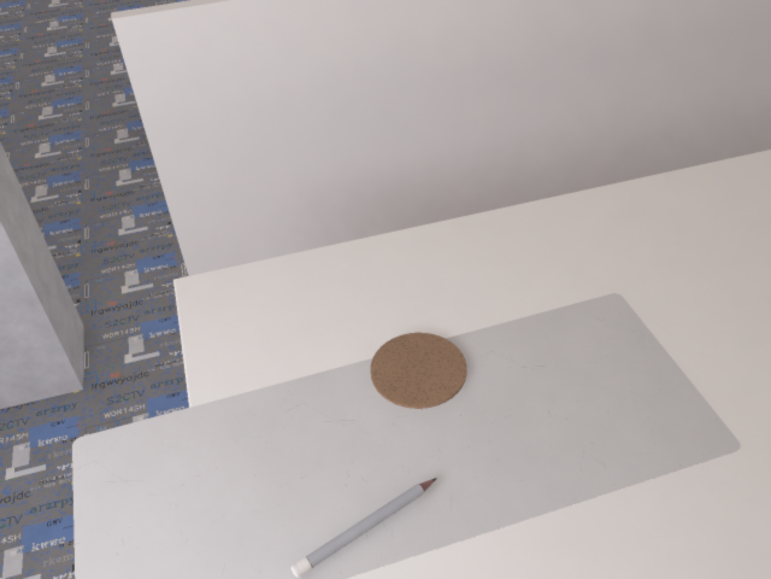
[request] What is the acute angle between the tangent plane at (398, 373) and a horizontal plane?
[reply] 0°
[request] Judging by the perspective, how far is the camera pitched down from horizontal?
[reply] 43°
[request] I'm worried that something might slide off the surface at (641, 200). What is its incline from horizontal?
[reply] 0°
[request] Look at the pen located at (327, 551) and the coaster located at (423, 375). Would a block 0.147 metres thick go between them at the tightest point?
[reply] No
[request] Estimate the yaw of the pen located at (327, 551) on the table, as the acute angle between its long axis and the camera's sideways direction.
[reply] 35°
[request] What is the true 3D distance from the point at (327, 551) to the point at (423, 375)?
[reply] 0.197 metres
